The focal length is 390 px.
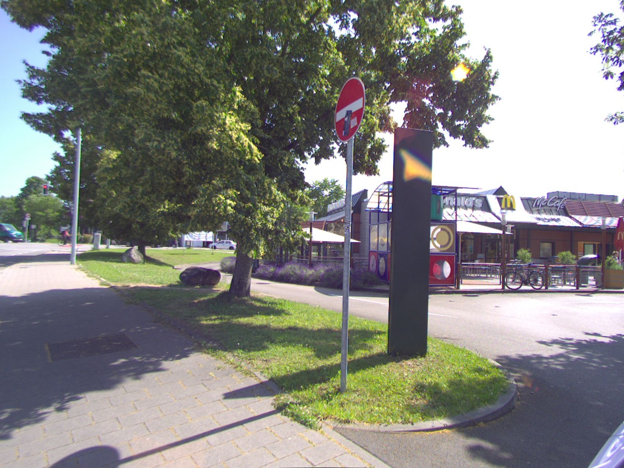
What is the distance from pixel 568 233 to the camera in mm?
28128

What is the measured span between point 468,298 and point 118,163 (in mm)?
11291

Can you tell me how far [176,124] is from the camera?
4.58 meters

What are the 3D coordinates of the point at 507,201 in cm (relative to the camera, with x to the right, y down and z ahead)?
(1394, -223, 2702)

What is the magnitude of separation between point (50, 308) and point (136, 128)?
15.5 feet

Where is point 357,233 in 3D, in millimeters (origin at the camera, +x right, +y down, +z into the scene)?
(424, -5, 3615)

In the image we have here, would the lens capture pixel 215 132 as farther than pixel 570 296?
No

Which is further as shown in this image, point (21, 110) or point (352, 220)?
point (21, 110)

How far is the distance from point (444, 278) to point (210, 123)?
45.3ft

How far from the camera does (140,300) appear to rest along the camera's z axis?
786cm

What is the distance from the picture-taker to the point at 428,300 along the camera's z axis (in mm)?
12193

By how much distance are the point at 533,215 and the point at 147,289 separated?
83.8 ft

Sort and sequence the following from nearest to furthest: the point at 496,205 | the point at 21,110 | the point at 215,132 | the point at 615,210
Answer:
the point at 215,132
the point at 21,110
the point at 496,205
the point at 615,210

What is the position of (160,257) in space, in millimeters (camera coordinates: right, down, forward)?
(-11257, 1715, 29261)

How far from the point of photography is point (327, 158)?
9.48 m

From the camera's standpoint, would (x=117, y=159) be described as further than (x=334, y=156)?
No

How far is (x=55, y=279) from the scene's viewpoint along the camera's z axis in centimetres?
1159

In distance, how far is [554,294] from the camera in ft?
46.5

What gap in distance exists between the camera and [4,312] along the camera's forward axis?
263 inches

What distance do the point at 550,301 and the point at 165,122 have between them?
41.5 feet

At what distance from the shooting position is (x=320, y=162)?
31.5 ft

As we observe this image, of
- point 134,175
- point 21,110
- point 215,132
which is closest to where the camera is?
point 215,132

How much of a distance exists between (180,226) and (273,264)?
15.6m
